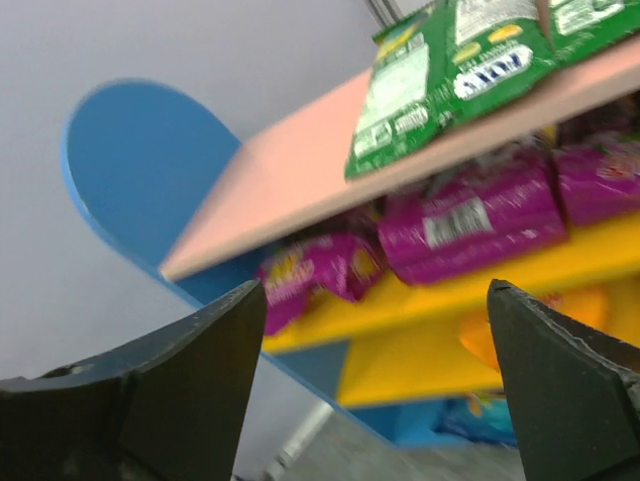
Q1. Is the orange bag at 582,303 positioned less than 20 centimetres from the arm's fingertips?
A1. No

Q2. left/right distance from the fingertips to the purple candy bag at 330,263
Answer in centimetres. Use a full sentence.
A2. I need to move sideways to line up with the purple candy bag at 330,263, and the move is 3.8 centimetres left.

Q3. Along the gripper's forward direction, how far do the fingertips have left to the green bag at 500,51 (centimetres)? Use a full sentence.
A3. The green bag at 500,51 lies ahead of the gripper tips, along the gripper axis, by 14.6 centimetres.

Q4. how far left-right is the green bag at 500,51 relative to the hand
Answer in centimetres. Use a full sentence.
A4. Measured left/right from the fingertips, the green bag at 500,51 sits 6.6 centimetres right.

Q5. How far past the fingertips, in the pointing direction, is the purple candy bag at 330,263 (centimetres)? Use a full sentence.
A5. The remaining forward travel before the fingers are even with the purple candy bag at 330,263 is 12.5 centimetres.

